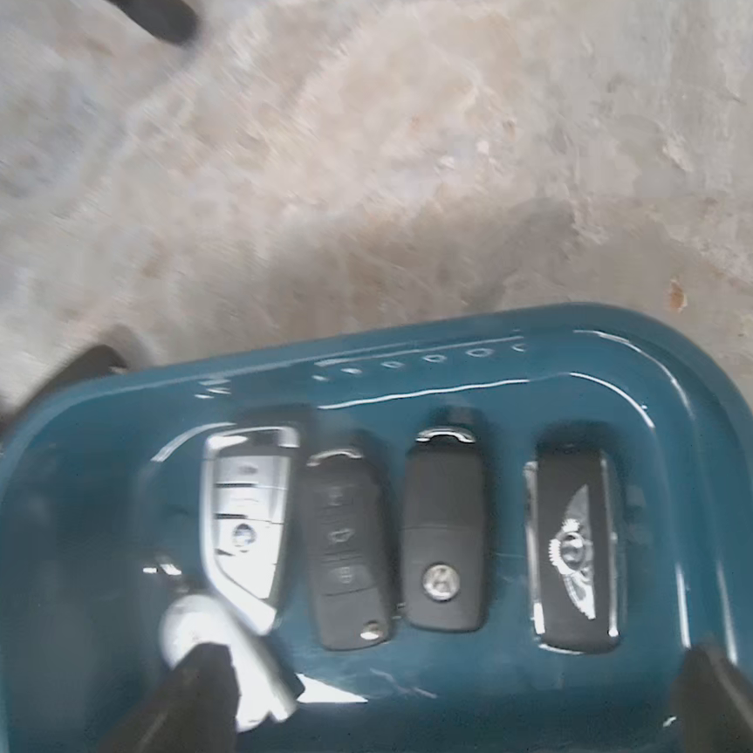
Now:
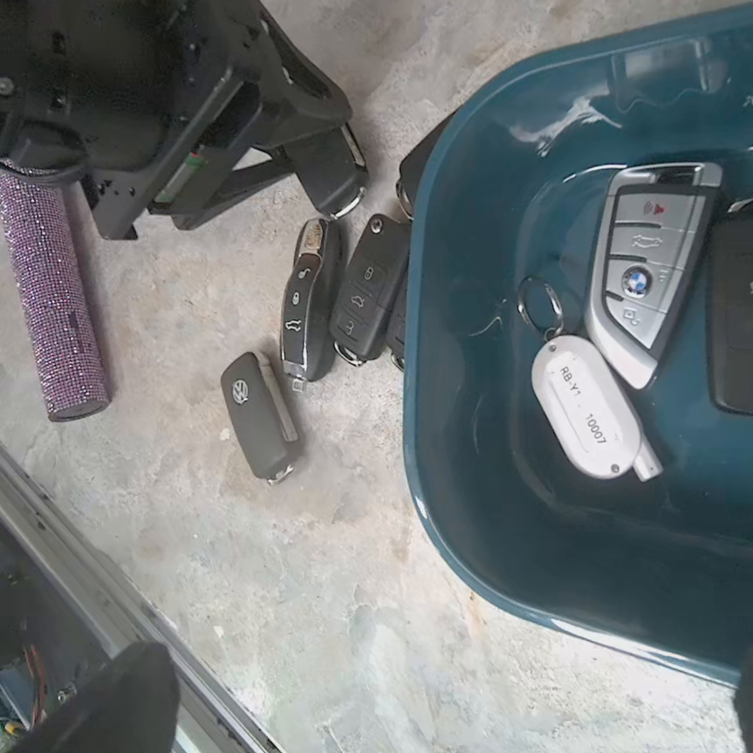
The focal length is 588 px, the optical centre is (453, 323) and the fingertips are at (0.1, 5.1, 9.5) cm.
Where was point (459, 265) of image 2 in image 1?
[65, 542]
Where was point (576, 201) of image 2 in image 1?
[186, 458]
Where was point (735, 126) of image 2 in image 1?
[306, 390]
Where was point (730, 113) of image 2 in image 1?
[301, 383]
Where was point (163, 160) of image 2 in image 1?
out of view
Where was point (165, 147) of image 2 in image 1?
out of view
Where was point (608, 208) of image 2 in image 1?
[208, 471]
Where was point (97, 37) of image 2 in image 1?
out of view
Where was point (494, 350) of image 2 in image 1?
[124, 617]
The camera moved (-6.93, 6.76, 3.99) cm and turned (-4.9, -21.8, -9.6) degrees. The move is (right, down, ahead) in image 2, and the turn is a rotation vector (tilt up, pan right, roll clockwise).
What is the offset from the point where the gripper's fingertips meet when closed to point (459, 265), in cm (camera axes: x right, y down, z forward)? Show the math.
Match in image 1: (65, 542)
Lens distortion: small, but non-square pixels can throw off triangulation
Depth by eye ≈ 22.4 cm
Right of the camera ≈ 0.2 cm
Down from the camera ≈ -2.0 cm
Offset = (right, down, depth) - fingertips = (0.2, -2.0, 22.4) - (0.1, 5.1, 9.5) = (0.1, -7.1, 12.9) cm
If I closed now, would that point be between the fingertips? no
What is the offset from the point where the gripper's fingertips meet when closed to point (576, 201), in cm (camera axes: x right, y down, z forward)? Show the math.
Match in image 1: (186, 458)
Lens distortion: small, but non-square pixels can throw off triangulation
Depth by eye ≈ 24.2 cm
Right of the camera ≈ 5.1 cm
Down from the camera ≈ -4.7 cm
Offset = (right, down, depth) - fingertips = (5.1, -4.7, 24.2) - (0.1, 5.1, 9.5) = (5.0, -9.8, 14.7) cm
If I closed now, would that point be between the fingertips? no
